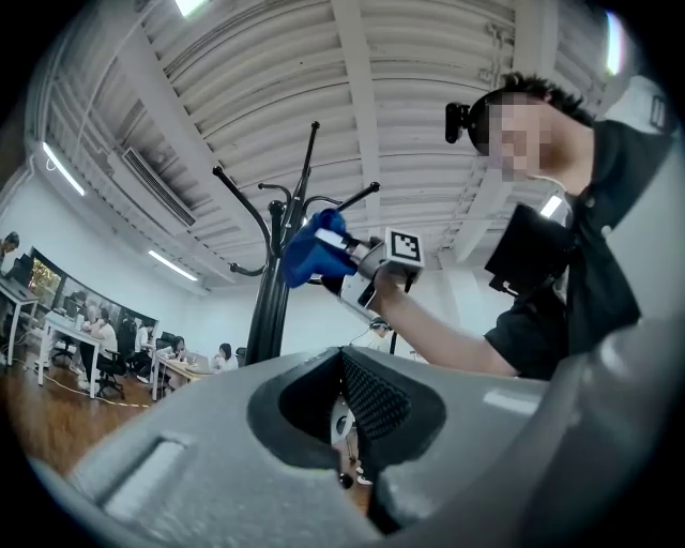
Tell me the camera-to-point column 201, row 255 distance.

9.5 feet

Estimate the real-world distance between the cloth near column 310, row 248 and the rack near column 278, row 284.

0.3 feet

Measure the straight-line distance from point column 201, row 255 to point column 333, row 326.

10.6 feet

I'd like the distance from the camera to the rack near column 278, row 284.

0.9 feet

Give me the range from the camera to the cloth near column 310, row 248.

0.9 feet

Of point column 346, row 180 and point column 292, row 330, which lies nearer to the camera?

Point column 346, row 180

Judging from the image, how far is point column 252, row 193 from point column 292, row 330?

8.3 feet

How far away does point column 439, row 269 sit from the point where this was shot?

9.9 feet

